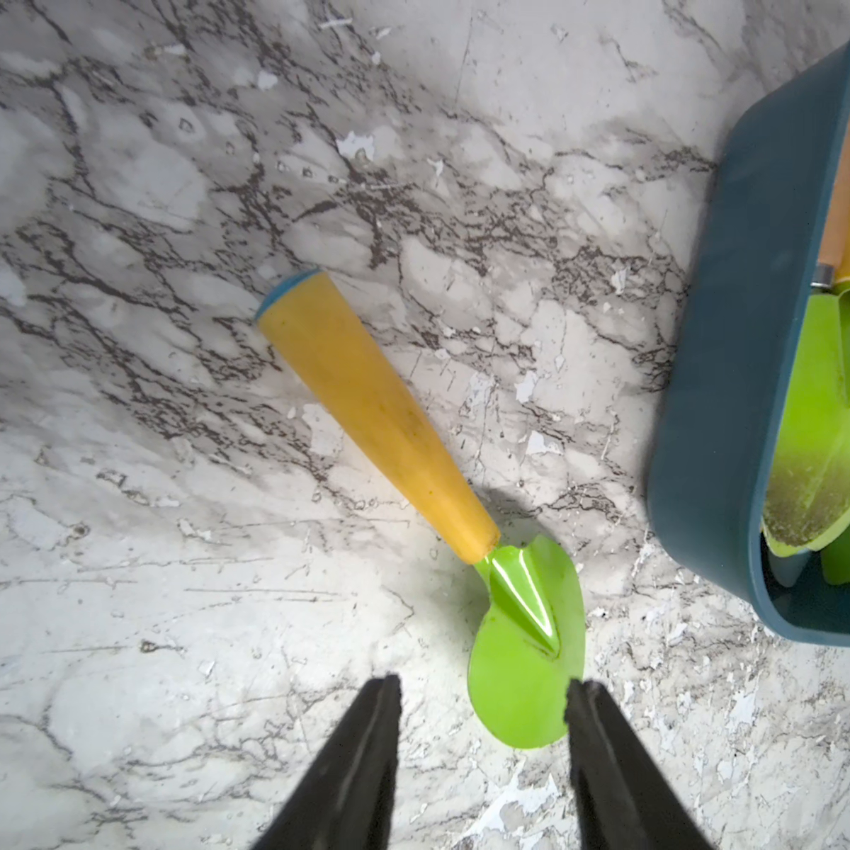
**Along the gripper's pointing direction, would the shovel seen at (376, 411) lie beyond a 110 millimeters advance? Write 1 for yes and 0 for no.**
0

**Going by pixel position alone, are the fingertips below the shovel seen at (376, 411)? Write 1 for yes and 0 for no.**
1

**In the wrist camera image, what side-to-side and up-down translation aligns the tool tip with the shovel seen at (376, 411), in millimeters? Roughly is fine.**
left 31 millimeters and up 29 millimeters

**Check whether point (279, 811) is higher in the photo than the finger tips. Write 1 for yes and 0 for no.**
0

